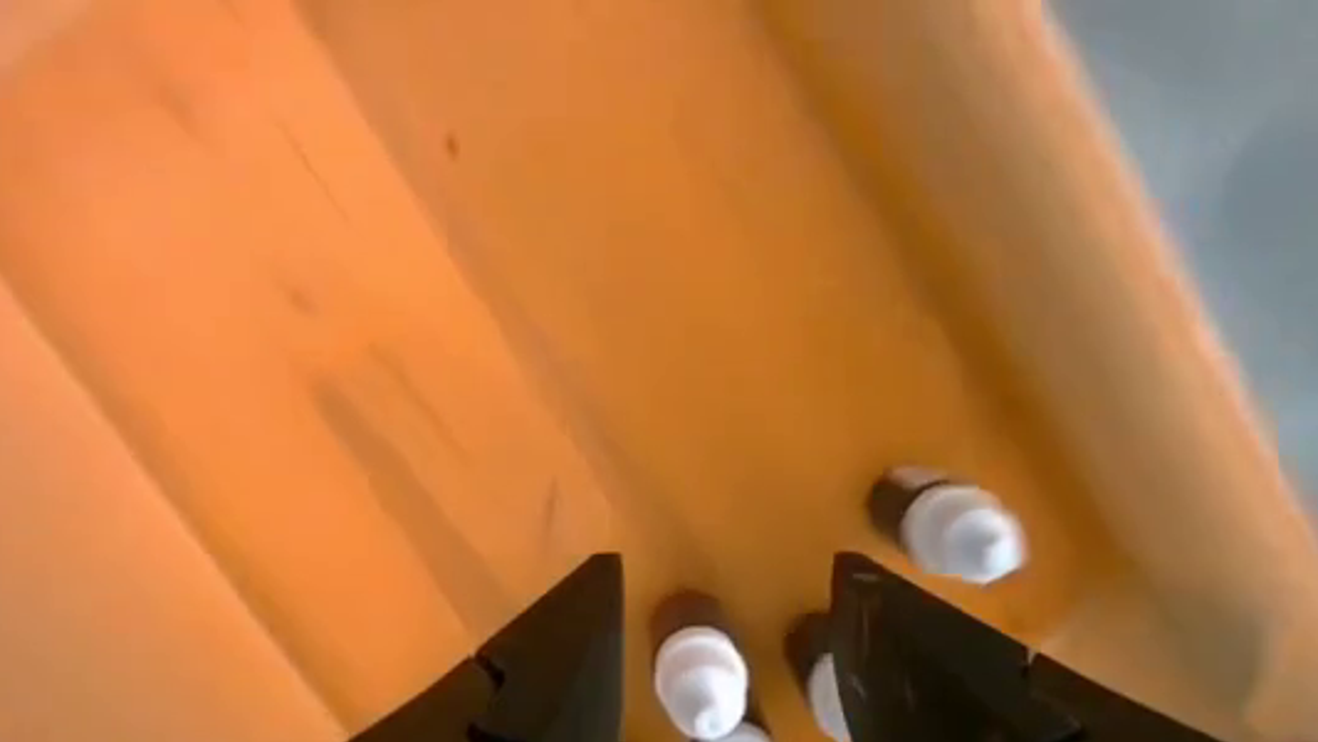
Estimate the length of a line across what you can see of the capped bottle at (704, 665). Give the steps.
Real size: about 1.8 cm
Opposite edges: (654, 665), (745, 665)
Size in the image = 745 - 654 = 91 px
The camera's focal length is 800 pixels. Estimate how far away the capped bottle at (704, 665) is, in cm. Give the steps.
Depth = focal length * real size / size in the image = 800 * 1.8 / 91 = 15.8 cm
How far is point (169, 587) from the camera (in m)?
0.183
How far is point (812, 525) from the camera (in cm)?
18.6
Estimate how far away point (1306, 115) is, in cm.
18.9
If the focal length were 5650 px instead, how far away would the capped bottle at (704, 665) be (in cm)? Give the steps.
Depth = focal length * real size / size in the image = 5650 * 1.8 / 91 = 111.8 cm
